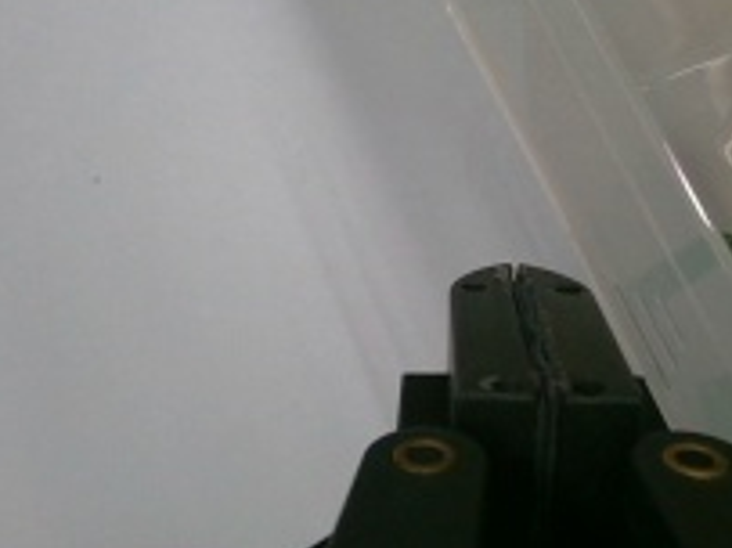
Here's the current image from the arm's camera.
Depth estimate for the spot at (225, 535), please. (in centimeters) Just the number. 18.2
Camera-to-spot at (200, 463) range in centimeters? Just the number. 18.8
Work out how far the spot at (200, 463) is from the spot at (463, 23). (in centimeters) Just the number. 12.8
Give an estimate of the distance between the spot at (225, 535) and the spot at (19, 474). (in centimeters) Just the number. 5.3
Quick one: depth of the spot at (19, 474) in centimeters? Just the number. 19.5
